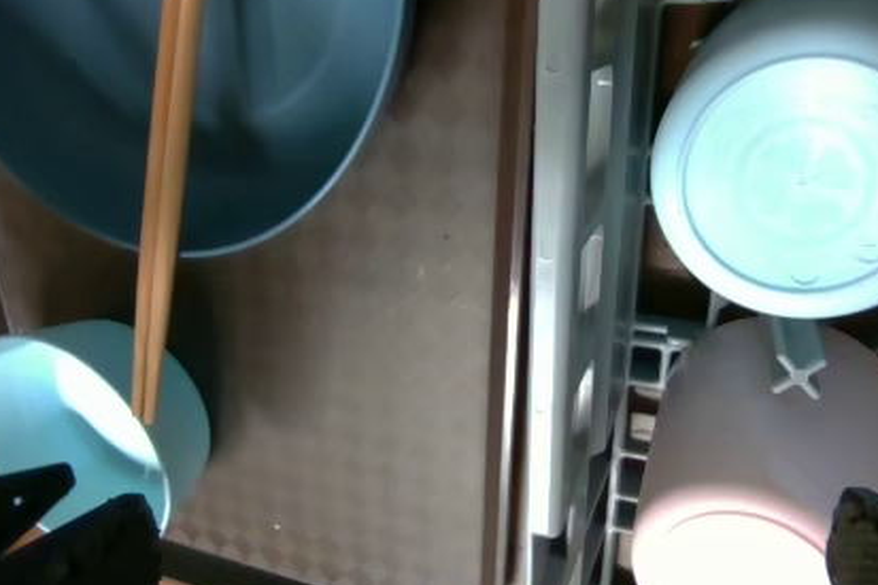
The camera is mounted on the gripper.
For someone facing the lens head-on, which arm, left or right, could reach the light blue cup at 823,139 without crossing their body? left
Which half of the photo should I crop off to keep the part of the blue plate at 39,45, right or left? right
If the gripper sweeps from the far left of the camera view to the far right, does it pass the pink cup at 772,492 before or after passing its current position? after
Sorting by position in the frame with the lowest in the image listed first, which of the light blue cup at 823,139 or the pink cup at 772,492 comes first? the pink cup
